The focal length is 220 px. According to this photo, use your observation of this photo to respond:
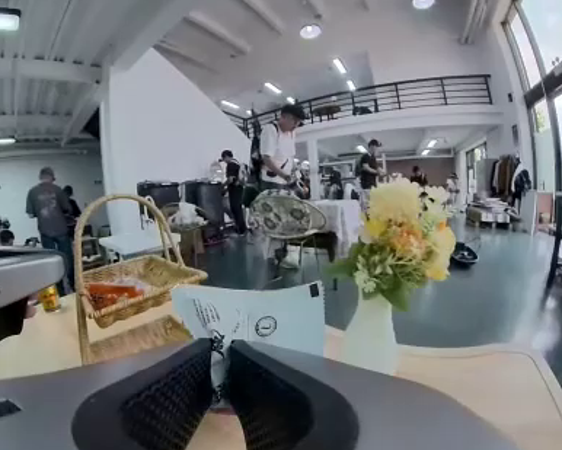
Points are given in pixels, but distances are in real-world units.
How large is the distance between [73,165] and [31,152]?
0.917m

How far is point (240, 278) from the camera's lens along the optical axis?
6.452ft

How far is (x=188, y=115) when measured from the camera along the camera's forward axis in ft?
10.888

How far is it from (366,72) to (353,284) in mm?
6099

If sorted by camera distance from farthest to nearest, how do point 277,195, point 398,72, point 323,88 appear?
point 323,88 → point 398,72 → point 277,195

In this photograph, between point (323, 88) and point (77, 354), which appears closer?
point (77, 354)

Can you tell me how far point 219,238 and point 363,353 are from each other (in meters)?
3.243

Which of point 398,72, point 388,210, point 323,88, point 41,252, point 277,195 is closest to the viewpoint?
point 41,252

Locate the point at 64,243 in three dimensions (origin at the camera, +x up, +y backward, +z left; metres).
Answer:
(-0.227, -1.915, 2.670)

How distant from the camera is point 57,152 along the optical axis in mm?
2852

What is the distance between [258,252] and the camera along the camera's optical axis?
2799mm

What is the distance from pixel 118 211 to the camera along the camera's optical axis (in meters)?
1.811

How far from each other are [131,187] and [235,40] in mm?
5917

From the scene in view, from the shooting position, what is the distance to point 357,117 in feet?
18.039

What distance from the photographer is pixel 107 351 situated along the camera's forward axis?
0.308m

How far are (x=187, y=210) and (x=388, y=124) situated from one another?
17.937ft

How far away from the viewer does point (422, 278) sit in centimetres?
25.5

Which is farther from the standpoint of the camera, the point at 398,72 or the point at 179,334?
the point at 398,72

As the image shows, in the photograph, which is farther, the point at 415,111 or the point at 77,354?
the point at 415,111

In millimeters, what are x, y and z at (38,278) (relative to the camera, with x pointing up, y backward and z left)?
(-40, -96, 173)

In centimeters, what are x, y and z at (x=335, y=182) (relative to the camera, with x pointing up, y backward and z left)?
(72.0, -383.6, -94.8)

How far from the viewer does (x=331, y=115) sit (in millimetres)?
6139

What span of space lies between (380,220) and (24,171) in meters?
5.304
